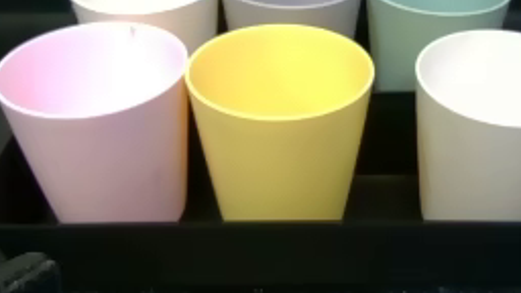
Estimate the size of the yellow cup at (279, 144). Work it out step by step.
Actual span ≈ 8.5 cm
Edge pixels: (279, 25), (279, 218)
Apparent span = 218 - 25 = 193 px
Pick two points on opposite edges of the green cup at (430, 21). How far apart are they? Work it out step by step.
Actual span ≈ 6.8 cm
Edge pixels: (369, 27), (505, 14)
Apparent span = √((505 - 369)² + (27 - 14)²) = 137 px
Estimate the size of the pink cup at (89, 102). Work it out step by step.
Actual span ≈ 8.6 cm
Edge pixels: (89, 25), (89, 220)
Apparent span = 220 - 25 = 195 px
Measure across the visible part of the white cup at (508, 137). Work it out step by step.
Actual span ≈ 8.6 cm
Edge pixels: (508, 31), (508, 220)
Apparent span = 220 - 31 = 189 px
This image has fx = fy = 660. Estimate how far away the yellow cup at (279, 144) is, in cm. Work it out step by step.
Distance from the camera = focal length × actual span / apparent span = 660 × 8.5 / 193 = 29.1 cm
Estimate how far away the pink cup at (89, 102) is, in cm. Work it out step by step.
Distance from the camera = focal length × actual span / apparent span = 660 × 8.6 / 195 = 29.1 cm
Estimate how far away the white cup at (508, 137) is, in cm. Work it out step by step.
Distance from the camera = focal length × actual span / apparent span = 660 × 8.6 / 189 = 30.0 cm
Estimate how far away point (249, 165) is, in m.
0.26
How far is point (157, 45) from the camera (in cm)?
28.8
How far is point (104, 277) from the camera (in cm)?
27.8
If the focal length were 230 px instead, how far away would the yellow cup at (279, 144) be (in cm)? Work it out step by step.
Distance from the camera = focal length × actual span / apparent span = 230 × 8.5 / 193 = 10.1 cm
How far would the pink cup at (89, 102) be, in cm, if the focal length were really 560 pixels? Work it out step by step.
Distance from the camera = focal length × actual span / apparent span = 560 × 8.6 / 195 = 24.7 cm
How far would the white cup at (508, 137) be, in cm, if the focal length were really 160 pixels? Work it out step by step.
Distance from the camera = focal length × actual span / apparent span = 160 × 8.6 / 189 = 7.3 cm
